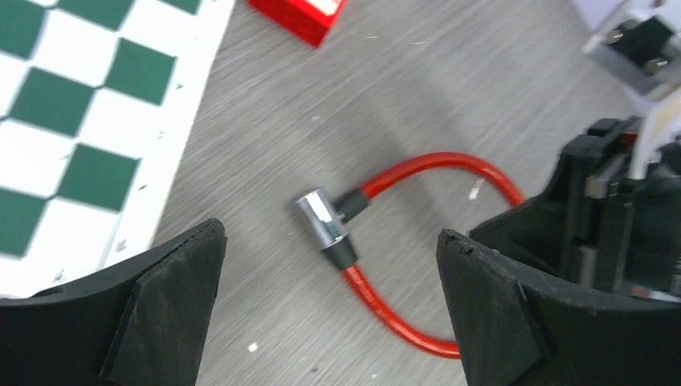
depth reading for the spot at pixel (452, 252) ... 13.2 centimetres
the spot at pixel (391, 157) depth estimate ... 29.6 centimetres
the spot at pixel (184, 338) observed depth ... 10.9 centimetres
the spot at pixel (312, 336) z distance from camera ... 25.3 centimetres
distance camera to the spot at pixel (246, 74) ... 25.8 centimetres
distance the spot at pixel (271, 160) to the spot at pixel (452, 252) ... 16.3 centimetres
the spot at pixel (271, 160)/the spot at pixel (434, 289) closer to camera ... the spot at pixel (271, 160)
